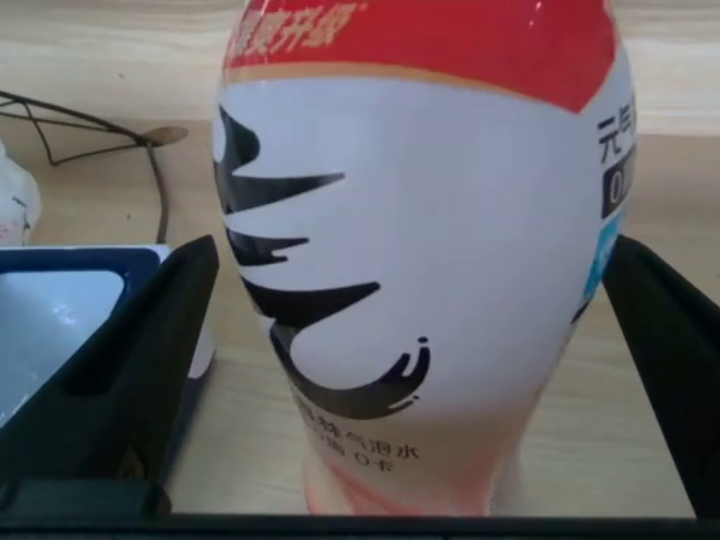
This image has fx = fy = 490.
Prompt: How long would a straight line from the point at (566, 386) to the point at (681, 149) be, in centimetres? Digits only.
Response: 26.6

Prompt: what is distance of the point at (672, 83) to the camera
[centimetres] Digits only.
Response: 36.3

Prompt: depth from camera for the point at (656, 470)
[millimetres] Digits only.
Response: 189

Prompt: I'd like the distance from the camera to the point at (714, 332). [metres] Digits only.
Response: 0.085

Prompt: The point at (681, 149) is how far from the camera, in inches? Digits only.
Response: 14.9

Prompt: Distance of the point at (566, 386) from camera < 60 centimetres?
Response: yes

